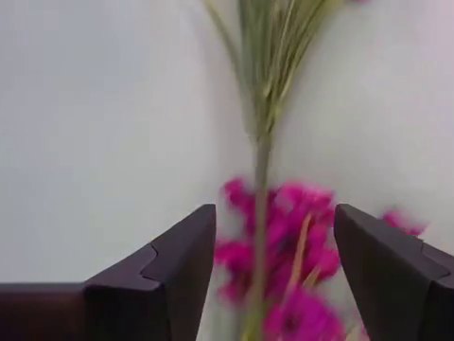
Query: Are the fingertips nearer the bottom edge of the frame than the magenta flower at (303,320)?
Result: No.
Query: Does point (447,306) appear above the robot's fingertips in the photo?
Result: No.
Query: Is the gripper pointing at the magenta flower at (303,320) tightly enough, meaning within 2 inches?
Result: No.
